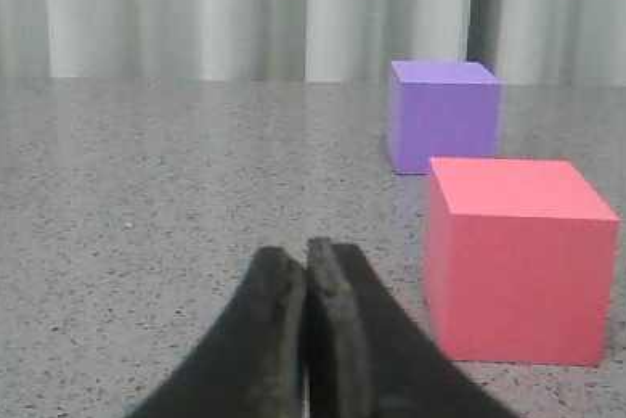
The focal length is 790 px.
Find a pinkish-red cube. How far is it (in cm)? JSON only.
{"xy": [520, 233], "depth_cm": 28.2}
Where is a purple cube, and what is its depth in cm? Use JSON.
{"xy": [442, 102], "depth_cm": 47.5}
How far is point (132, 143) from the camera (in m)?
0.535
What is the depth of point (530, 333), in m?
0.294
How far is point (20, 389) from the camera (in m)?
0.277
